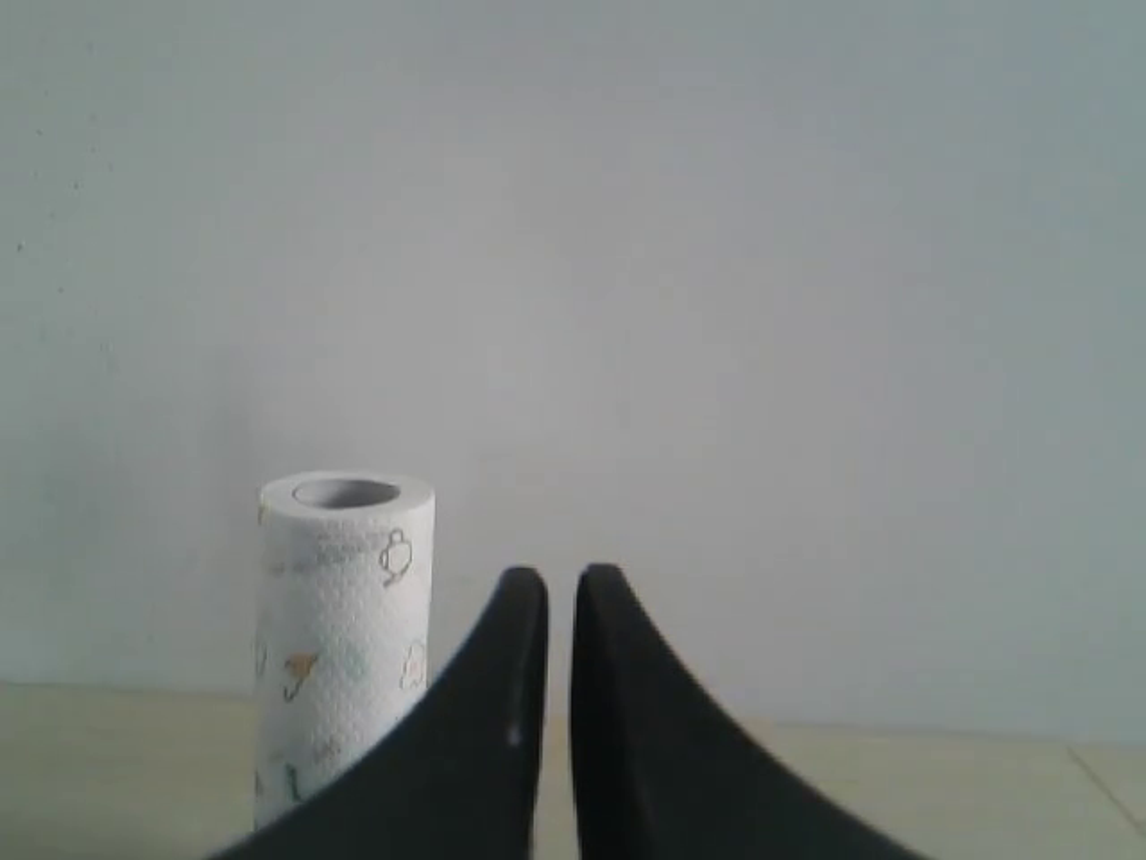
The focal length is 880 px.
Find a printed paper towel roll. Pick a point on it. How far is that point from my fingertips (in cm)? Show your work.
Where the fingertips would meet: at (566, 627), depth ≈ 12.0 cm
Printed paper towel roll: at (348, 536), depth ≈ 39.5 cm
Ahead = object depth - fingertip depth = 39.5 - 12.0 = 27.5 cm
Right of the fingertips ≈ -9.9 cm
Down from the fingertips ≈ 3.2 cm
Distance = √(ahead² + right² + down²) = √(27.5² + (-9.9)² + 3.2²) = 29.4 cm
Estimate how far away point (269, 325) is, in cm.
64.0
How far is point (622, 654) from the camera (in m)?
0.092
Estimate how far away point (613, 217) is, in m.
0.609
